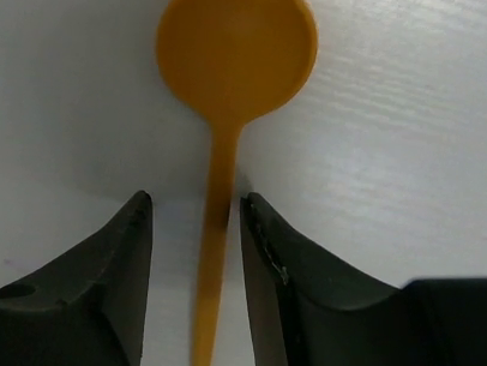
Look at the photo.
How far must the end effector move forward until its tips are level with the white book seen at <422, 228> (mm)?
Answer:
I can't find the white book in this picture.
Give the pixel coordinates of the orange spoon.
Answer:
<234, 59>
